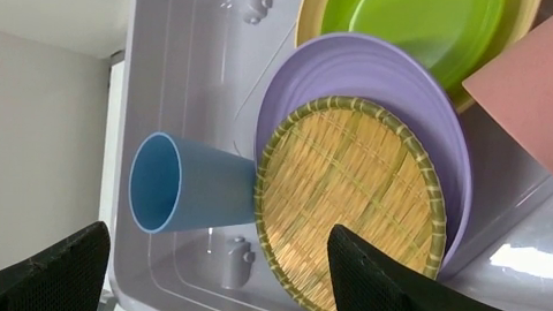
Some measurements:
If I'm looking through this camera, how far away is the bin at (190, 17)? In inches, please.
20.9
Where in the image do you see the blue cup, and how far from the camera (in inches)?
(184, 184), 14.1 inches
